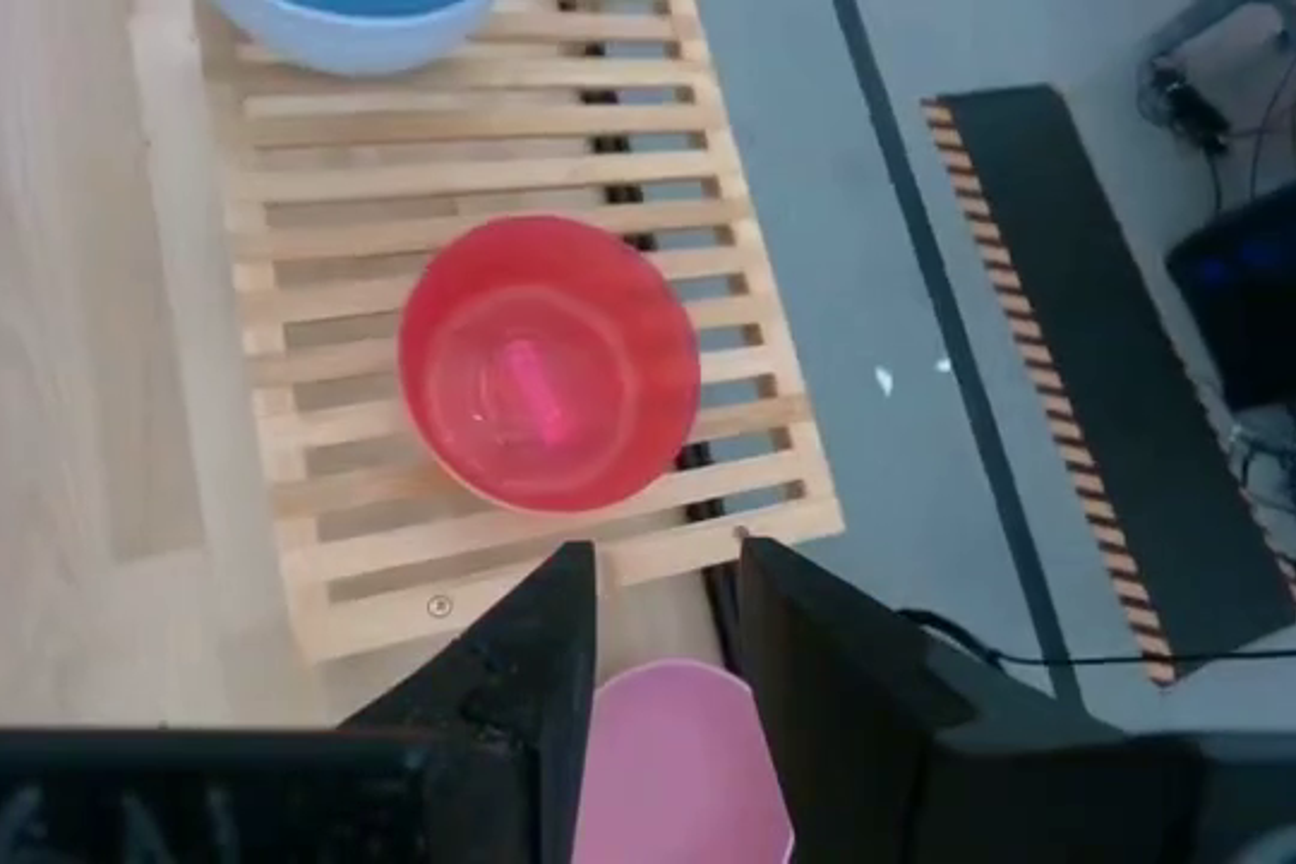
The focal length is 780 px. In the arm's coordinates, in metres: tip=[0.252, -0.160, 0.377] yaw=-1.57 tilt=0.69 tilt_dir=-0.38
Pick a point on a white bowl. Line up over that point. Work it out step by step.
White bowl: pixel (337, 44)
Spot straight below the gripper: (417, 634)
Error right in the image: about -0.063 m
Error up in the image: about 0.204 m
Image right, in the arm's axes = (cos(yaw), sin(yaw)) = (cos(-1.57), sin(-1.57)) = (0.001, -1.000)
Image up, in the arm's axes = (-sin(yaw), cos(yaw)) = (1.000, 0.001)
Move = error right * image right + error up * image up = -0.063 * (0.001, -1.000) + 0.204 * (1.000, 0.001) = (0.204, 0.063) m
Goal = tip + move = (0.252, -0.160) + (0.204, 0.063) = (0.456, -0.097) m
Length of the move = sqrt(0.204^2 + 0.063^2) = 0.214 m
Lined up already (within 0.02 m)? 0.214 >= 0.02, so no
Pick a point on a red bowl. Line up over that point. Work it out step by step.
Red bowl: pixel (550, 375)
Spot straight below the gripper: (417, 634)
Error right in the image: about 0.035 m
Error up in the image: about 0.106 m
Image right, in the arm's axes = (cos(yaw), sin(yaw)) = (cos(-1.57), sin(-1.57)) = (0.001, -1.000)
Image up, in the arm's axes = (-sin(yaw), cos(yaw)) = (1.000, 0.001)
Move = error right * image right + error up * image up = 0.035 * (0.001, -1.000) + 0.106 * (1.000, 0.001) = (0.106, -0.035) m
Goal = tip + move = (0.252, -0.160) + (0.106, -0.035) = (0.358, -0.195) m
Length of the move = sqrt(0.106^2 + (-0.035)^2) = 0.112 m
Lined up already (within 0.02 m)? 0.112 >= 0.02, so no
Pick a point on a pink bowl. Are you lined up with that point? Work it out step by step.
Pink bowl: pixel (678, 793)
Spot straight below the gripper: (417, 634)
Error right in the image: about 0.164 m
Error up in the image: about -0.095 m
Image right, in the arm's axes = (cos(yaw), sin(yaw)) = (cos(-1.57), sin(-1.57)) = (0.001, -1.000)
Image up, in the arm's axes = (-sin(yaw), cos(yaw)) = (1.000, 0.001)
Move = error right * image right + error up * image up = 0.164 * (0.001, -1.000) + (-0.095) * (1.000, 0.001) = (-0.095, -0.164) m
Goal = tip + move = (0.252, -0.160) + (-0.095, -0.164) = (0.157, -0.324) m
Length of the move = sqrt((-0.095)^2 + (-0.164)^2) = 0.190 m
Lined up (within 0.02 m)? 0.190 >= 0.02, so no
